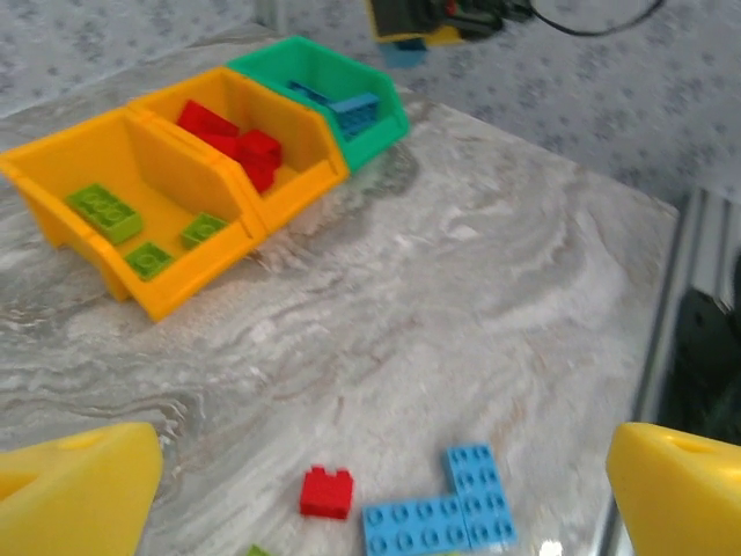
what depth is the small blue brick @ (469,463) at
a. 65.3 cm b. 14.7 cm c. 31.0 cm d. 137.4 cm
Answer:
c
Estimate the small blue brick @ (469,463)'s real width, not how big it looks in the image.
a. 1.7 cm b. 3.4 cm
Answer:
b
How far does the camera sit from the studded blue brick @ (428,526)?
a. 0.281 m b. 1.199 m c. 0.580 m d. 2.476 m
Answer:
a
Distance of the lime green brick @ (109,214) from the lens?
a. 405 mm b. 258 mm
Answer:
a
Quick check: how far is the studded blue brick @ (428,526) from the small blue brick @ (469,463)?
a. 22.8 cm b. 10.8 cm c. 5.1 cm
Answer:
c
